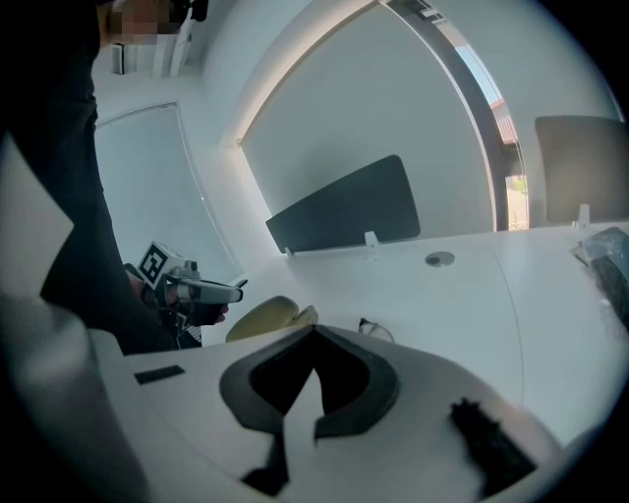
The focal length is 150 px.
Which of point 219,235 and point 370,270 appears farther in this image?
point 219,235

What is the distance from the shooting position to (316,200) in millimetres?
553

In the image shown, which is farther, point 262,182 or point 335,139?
point 262,182

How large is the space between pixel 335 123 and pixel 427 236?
1.926 ft

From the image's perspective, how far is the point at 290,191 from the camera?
34.63 inches

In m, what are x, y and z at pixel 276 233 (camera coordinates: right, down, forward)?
(-0.233, -0.109, 0.876)

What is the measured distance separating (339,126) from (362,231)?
1.495ft

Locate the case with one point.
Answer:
[262,316]

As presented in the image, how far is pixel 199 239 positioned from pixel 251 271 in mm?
451

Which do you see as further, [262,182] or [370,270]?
[262,182]

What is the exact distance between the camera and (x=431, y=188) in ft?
1.30

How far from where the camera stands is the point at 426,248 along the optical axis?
0.34 m

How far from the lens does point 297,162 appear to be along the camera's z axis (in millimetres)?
741

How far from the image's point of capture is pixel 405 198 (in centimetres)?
34.8

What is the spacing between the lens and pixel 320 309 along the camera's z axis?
31.6 centimetres

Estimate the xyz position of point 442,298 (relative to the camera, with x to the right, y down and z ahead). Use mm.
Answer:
(210, 78, 194)

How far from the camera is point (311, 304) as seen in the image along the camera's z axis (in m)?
0.35

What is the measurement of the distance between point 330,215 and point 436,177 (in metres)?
0.39
